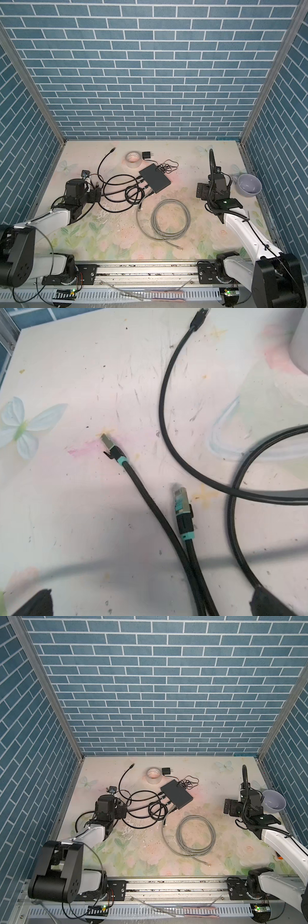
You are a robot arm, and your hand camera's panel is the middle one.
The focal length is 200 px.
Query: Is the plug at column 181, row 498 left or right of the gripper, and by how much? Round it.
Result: Right by 3 cm.
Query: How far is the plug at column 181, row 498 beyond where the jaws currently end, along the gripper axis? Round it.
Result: 10 cm.
